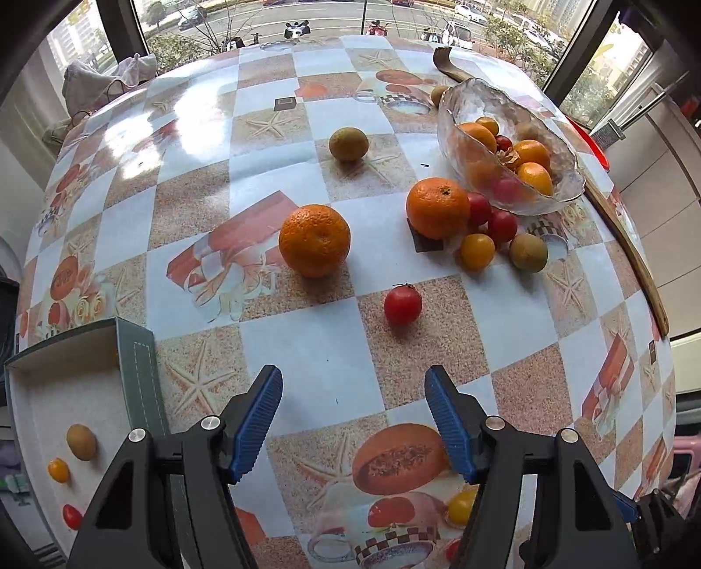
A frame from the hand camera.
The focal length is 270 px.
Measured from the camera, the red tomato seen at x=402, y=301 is 13.2 centimeters away.
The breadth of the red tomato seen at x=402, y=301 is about 1.9 centimeters.
